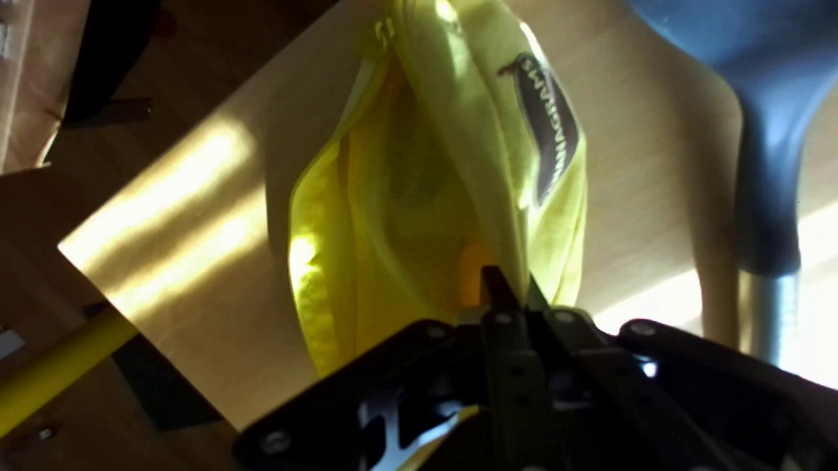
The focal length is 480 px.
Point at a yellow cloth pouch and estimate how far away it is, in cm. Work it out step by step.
Location: (440, 191)
Edge pixels: (291, 206), (577, 124)
Size in pixels = sqrt((577 - 291)^2 + (206 - 124)^2) = 298 px
Physical size: about 10.9 cm
Distance = focal length * physical size / size in pixels = 480 * 10.9 / 298 = 17.6 cm
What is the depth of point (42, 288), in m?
1.210
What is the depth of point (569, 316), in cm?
12.8
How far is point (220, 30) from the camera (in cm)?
94.0
